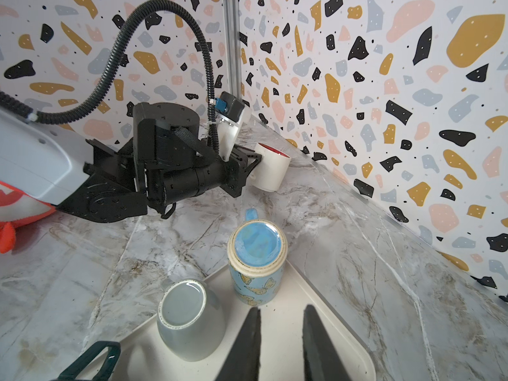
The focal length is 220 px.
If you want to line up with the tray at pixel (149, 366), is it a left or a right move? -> Left
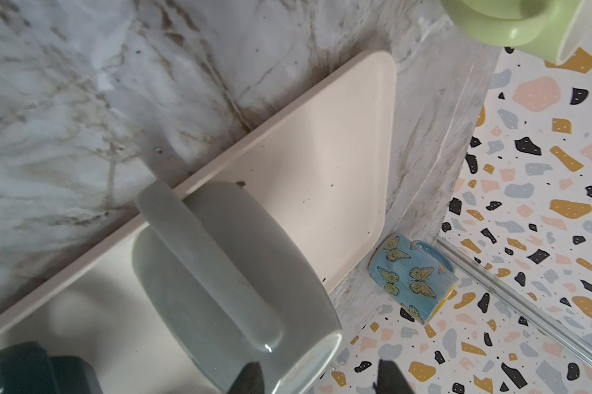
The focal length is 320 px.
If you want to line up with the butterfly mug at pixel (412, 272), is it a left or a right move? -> Right
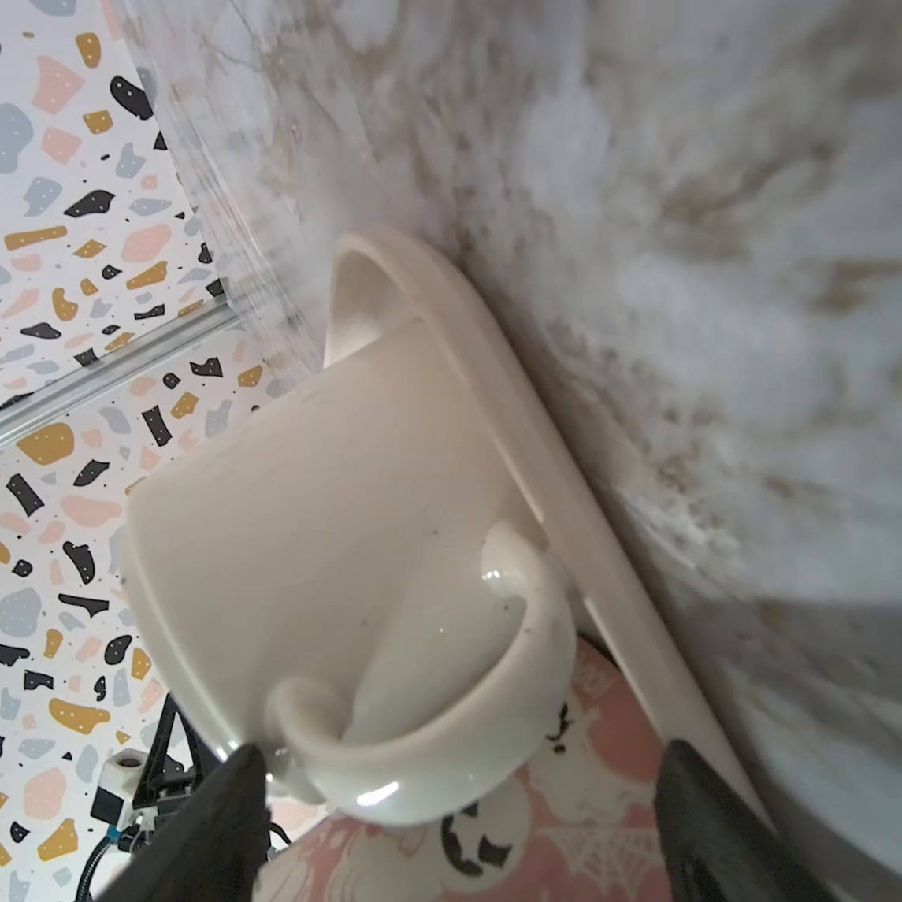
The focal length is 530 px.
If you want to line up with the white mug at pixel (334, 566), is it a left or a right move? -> Left
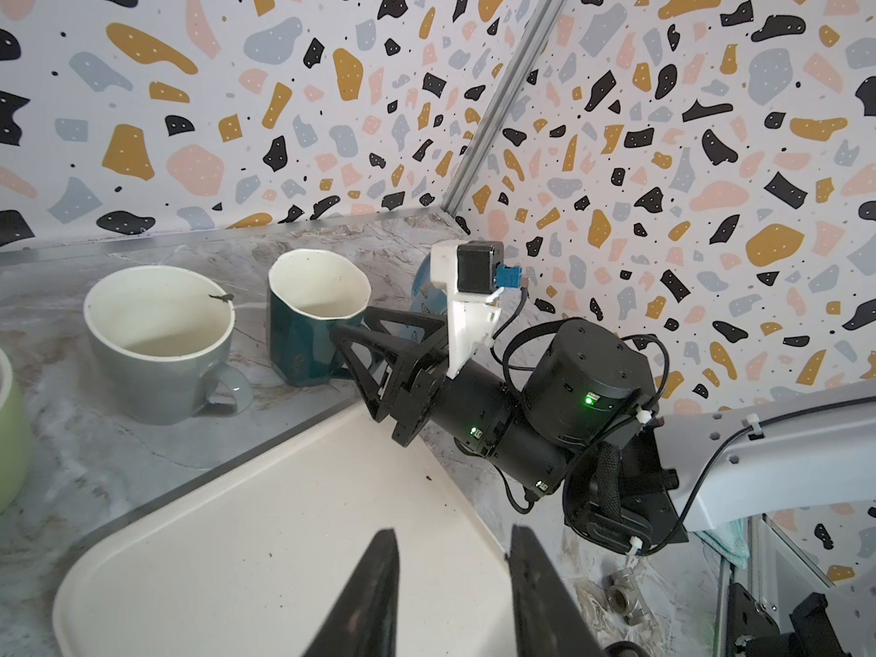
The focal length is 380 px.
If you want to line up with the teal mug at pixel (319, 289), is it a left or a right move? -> Left
